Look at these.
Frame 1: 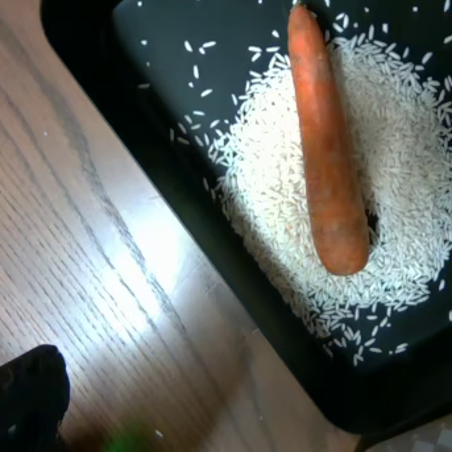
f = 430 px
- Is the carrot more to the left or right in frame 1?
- Right
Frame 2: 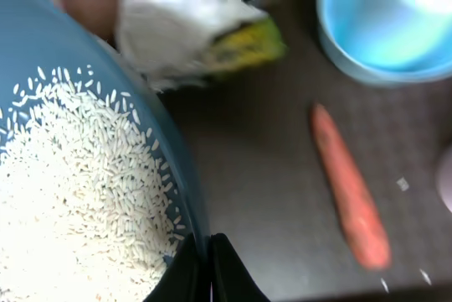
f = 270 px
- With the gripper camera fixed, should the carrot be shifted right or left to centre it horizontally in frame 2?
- Left
